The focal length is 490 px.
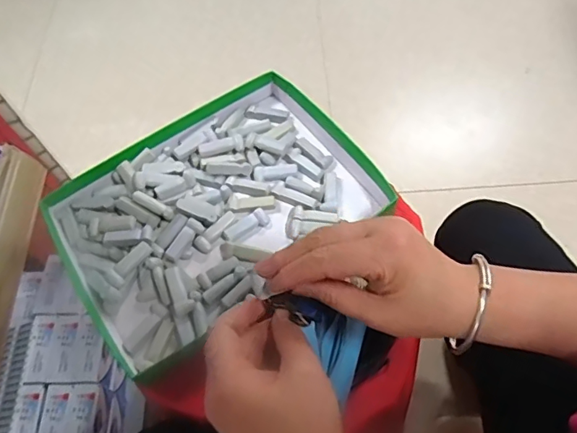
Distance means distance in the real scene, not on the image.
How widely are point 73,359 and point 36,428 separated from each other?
9.5 cm

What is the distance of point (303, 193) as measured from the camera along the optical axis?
0.528 m

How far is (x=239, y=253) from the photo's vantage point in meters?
0.499

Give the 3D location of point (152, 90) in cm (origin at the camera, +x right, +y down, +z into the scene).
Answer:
(-34.9, -32.3, 126.3)

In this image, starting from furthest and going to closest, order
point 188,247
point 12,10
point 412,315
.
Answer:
point 12,10 > point 188,247 > point 412,315

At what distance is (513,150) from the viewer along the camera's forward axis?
3.672 ft

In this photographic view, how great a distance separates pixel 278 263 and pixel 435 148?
0.889 metres

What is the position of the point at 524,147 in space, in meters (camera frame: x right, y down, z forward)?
(0.540, -0.158, 1.125)

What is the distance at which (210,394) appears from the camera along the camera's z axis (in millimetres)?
290

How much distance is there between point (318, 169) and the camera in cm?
54.3

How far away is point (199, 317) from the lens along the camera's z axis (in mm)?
469

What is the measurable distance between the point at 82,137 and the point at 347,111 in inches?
25.61

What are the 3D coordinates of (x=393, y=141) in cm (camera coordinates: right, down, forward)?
(23.9, -17.2, 112.6)

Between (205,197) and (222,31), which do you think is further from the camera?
(222,31)

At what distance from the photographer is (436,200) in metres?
1.071

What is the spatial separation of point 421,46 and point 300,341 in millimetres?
1240

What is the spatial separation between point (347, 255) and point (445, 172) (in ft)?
2.862

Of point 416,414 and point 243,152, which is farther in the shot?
point 416,414

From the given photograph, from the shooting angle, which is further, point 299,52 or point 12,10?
point 12,10

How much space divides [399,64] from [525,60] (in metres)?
0.321

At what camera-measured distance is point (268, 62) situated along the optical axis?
4.398 ft

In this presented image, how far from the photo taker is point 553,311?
310 mm

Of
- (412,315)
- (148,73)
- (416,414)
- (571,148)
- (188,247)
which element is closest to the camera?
(412,315)
